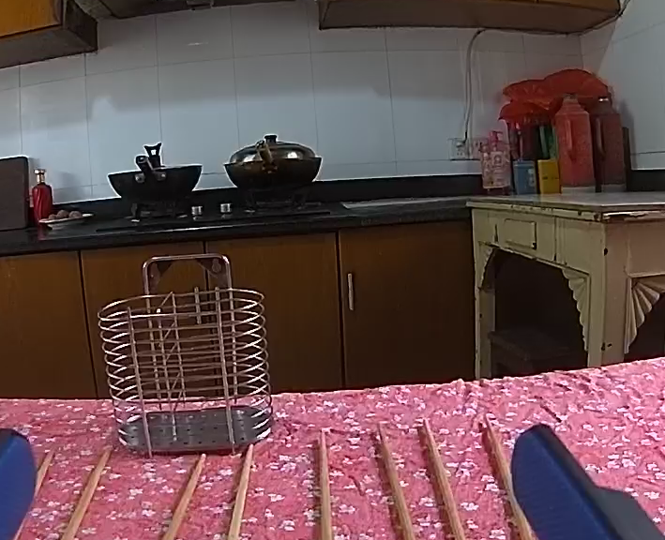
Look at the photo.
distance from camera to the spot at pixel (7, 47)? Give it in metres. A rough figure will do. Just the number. 1.7
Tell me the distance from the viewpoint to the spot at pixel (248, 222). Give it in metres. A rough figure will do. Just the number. 1.6
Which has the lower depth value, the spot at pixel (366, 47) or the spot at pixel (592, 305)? spot at pixel (592, 305)
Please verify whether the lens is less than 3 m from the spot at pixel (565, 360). yes
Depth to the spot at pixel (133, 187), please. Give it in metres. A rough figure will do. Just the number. 1.7
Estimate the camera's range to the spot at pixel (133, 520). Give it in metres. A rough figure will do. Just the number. 0.4
